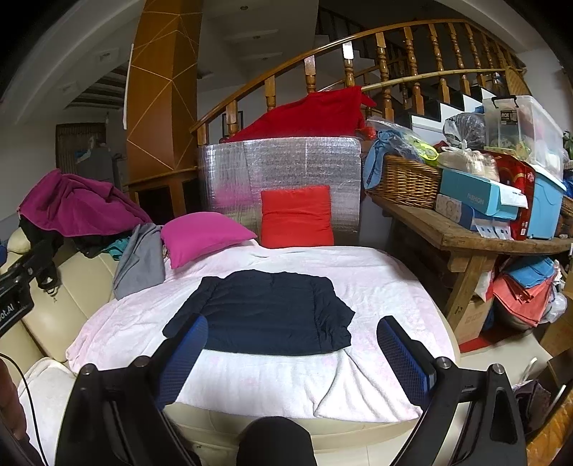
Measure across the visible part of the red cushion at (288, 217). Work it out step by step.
True size ≈ 39.6 cm
Edge pixels: (261, 219), (331, 215)
Apparent size = √((331 − 261)² + (219 − 215)²) = 70 px
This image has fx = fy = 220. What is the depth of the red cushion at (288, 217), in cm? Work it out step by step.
Distance = focal length × true size ÷ apparent size = 220 × 39.6 ÷ 70 = 124.5 cm
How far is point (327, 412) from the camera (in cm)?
36.5
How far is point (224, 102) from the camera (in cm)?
111.8
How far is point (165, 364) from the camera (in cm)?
6.8
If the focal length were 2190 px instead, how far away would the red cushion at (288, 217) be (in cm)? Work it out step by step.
Distance = focal length × true size ÷ apparent size = 2190 × 39.6 ÷ 70 = 1238.9 cm
